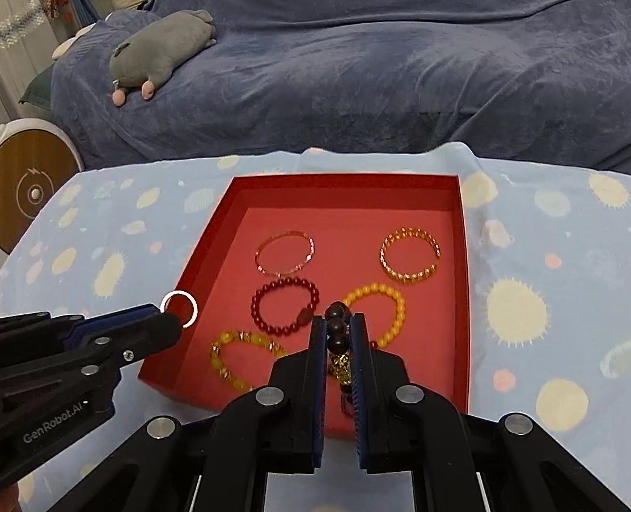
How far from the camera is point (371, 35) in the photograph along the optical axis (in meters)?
0.83

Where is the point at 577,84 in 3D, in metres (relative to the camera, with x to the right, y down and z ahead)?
(0.615, -0.403, 0.586)

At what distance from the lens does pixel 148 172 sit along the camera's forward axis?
0.53 m

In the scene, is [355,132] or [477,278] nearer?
[477,278]

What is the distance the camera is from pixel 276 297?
32.6 cm

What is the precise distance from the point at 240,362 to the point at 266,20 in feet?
4.00

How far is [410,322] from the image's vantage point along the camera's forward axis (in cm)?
28.2

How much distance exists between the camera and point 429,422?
0.07 meters

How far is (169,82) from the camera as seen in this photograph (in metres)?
0.93

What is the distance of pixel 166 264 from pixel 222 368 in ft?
0.53

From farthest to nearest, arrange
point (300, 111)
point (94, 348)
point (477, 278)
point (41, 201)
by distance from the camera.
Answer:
point (41, 201), point (300, 111), point (477, 278), point (94, 348)

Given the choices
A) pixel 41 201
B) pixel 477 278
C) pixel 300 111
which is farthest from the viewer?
pixel 41 201

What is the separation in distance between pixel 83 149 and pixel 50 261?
2.881ft

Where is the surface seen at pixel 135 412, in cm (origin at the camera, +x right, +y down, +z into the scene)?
(-16.8, 14.6, 27.3)

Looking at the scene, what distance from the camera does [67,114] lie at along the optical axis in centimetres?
97.0

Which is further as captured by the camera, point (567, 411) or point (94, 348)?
point (567, 411)

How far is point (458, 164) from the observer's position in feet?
1.22

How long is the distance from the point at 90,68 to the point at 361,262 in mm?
1242

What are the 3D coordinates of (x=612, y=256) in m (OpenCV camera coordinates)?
(0.304, 0.005, 0.266)

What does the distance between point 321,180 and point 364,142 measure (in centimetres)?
53.7

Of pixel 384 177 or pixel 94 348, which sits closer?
pixel 94 348

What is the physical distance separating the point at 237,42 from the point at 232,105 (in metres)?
0.41

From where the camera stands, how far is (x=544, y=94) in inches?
24.50
